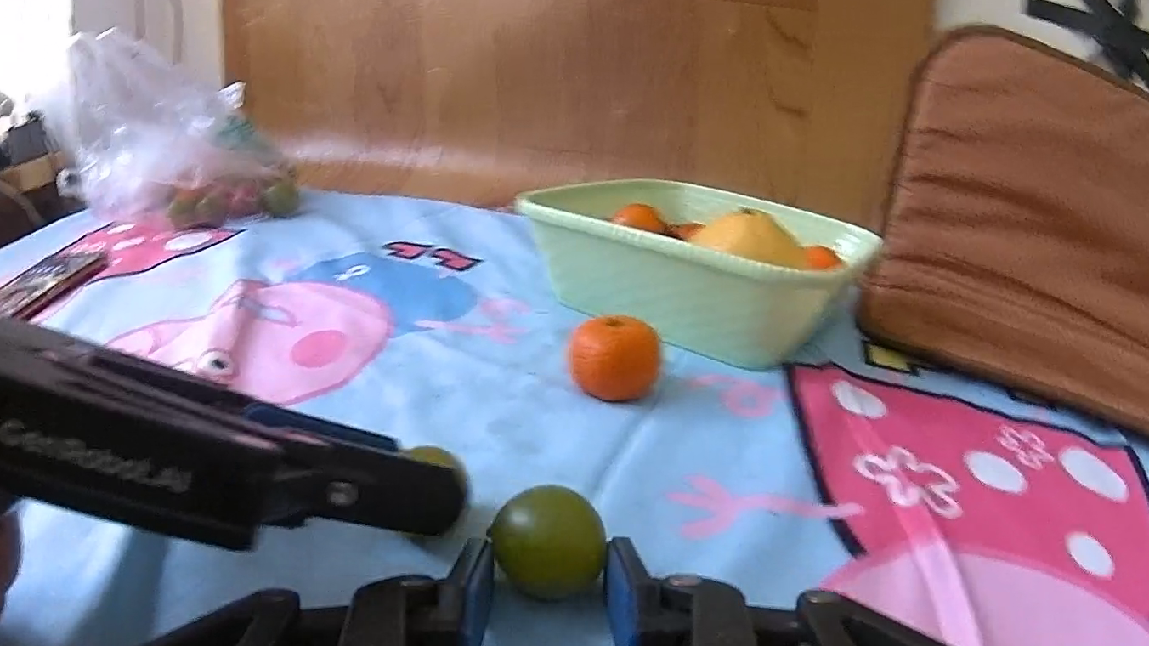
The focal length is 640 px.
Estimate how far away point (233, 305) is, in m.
0.313
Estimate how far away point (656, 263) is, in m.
0.279
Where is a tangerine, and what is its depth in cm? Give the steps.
Location: (614, 351)
Opposite edges: (568, 358), (660, 358)
Apparent span = 660 - 568 = 92 px
Real span ≈ 3.7 cm
Depth = focal length · real span / apparent span = 640 · 3.7 / 92 = 25.7 cm
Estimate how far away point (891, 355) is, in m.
0.314
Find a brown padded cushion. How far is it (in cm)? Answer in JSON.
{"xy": [1063, 220], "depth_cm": 34.1}
